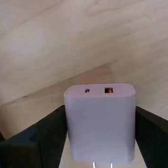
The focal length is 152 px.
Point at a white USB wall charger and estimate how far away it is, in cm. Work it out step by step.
Pixel: (101, 122)
Opposite edges: (67, 123), (135, 123)
Size in pixels = 135 - 67 = 68 px
True size ≈ 4.0 cm
Depth = focal length * true size / size in pixels = 152 * 4.0 / 68 = 8.9 cm
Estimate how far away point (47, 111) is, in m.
0.12
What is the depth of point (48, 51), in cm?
10.5
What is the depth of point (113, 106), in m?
0.08
